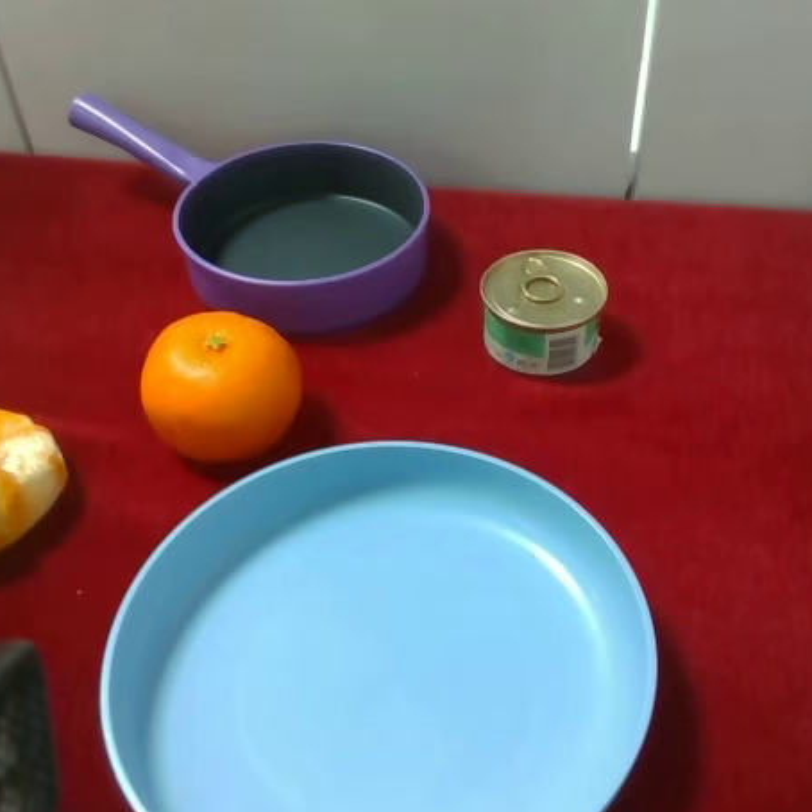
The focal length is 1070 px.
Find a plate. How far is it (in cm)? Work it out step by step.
Pixel: (401, 664)
Endpoints: (106, 650), (657, 650)
Span in the image = 657 - 106 = 551 px
True span ≈ 19.3 cm
Depth = focal length * true span / span in the image = 1070 * 19.3 / 551 = 37.5 cm
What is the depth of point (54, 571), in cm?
45.8
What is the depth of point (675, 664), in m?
0.41
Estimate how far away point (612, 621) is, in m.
0.40
